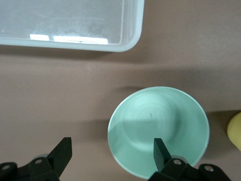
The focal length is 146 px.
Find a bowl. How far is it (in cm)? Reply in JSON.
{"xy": [158, 124], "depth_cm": 21.7}
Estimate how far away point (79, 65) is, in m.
0.204
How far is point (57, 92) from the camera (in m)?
0.213
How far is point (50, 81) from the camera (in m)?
0.209
